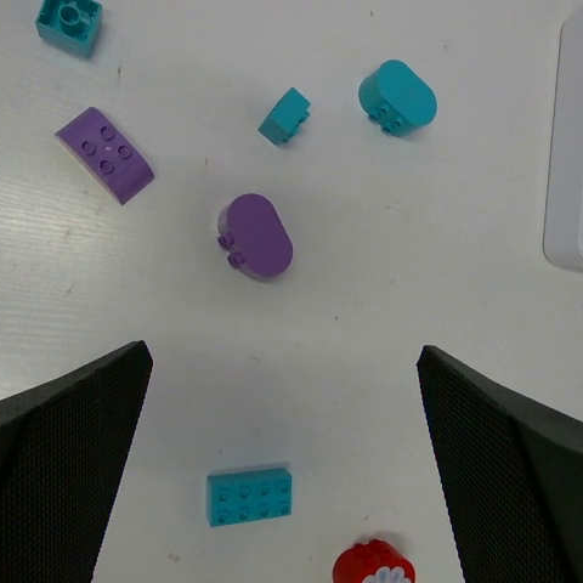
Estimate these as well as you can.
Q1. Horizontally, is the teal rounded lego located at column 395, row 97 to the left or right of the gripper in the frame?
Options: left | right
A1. right

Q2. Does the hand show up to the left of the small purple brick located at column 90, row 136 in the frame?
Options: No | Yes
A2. No

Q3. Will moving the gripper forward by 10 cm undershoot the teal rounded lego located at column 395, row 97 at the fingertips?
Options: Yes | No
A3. Yes

